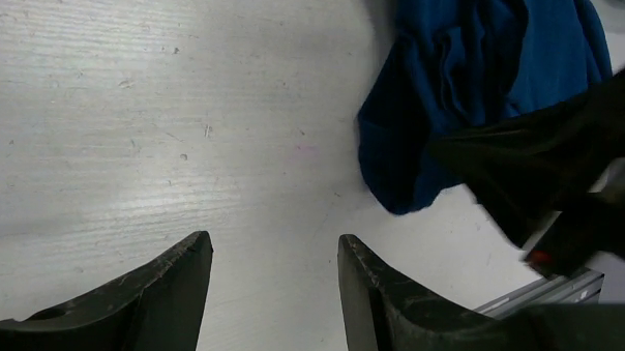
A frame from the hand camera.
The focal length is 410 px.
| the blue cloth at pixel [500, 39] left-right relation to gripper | Right |
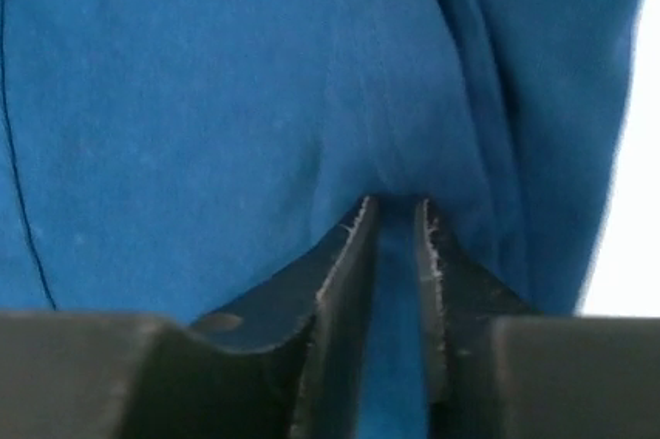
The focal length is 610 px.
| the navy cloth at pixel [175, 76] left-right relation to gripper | Left |
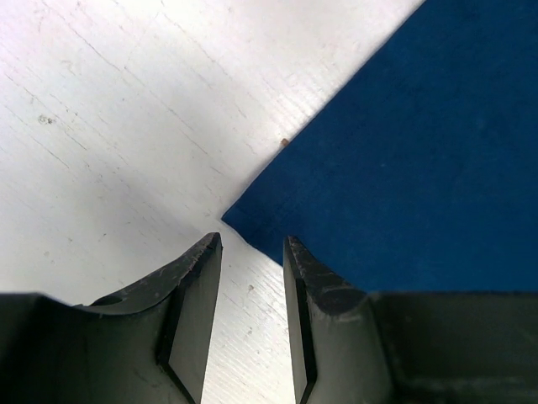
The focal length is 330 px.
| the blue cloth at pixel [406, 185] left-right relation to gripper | Right |
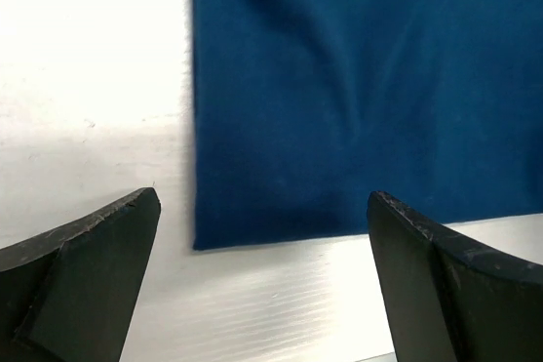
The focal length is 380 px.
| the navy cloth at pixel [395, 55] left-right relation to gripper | Right |
